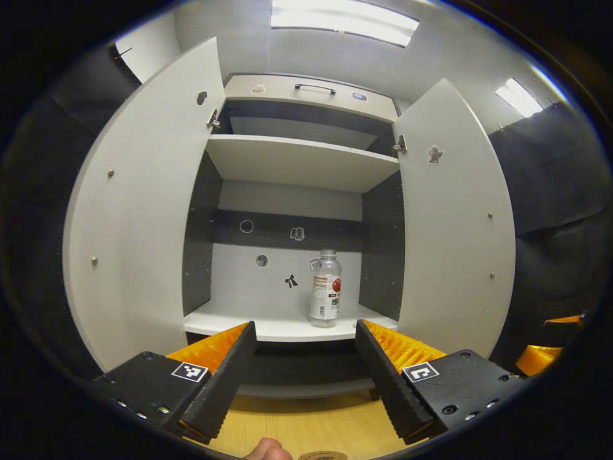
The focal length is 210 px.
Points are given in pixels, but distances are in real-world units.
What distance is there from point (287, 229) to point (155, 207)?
0.41 m

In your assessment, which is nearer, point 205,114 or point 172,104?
point 172,104

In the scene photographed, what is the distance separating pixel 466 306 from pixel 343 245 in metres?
0.44

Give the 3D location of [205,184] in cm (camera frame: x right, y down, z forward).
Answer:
(-23.4, -12.1, 42.2)

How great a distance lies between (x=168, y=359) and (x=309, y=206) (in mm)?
588

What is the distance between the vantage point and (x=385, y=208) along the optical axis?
0.51m

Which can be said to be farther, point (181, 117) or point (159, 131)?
point (181, 117)

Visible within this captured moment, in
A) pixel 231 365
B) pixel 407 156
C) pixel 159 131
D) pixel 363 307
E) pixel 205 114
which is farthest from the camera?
pixel 363 307

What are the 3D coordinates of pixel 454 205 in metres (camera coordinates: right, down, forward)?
(0.244, -0.047, 0.269)

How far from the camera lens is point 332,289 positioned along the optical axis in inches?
15.53

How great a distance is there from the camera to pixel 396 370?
0.231ft

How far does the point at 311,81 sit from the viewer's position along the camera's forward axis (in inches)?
17.11

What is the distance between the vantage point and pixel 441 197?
0.989ft

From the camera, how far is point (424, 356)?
3.06 inches

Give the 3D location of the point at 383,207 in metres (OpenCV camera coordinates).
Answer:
(0.209, -0.068, 0.524)

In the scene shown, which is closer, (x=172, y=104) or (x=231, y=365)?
(x=231, y=365)

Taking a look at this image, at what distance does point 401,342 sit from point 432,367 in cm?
3.9

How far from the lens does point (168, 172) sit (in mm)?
234

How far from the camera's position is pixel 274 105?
0.43 metres

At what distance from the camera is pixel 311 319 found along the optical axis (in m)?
0.40

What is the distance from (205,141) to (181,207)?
0.17 meters

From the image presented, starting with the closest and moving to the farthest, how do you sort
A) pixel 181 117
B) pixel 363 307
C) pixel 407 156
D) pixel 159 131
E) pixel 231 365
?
pixel 231 365 < pixel 159 131 < pixel 181 117 < pixel 407 156 < pixel 363 307

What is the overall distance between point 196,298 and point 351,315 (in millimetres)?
396
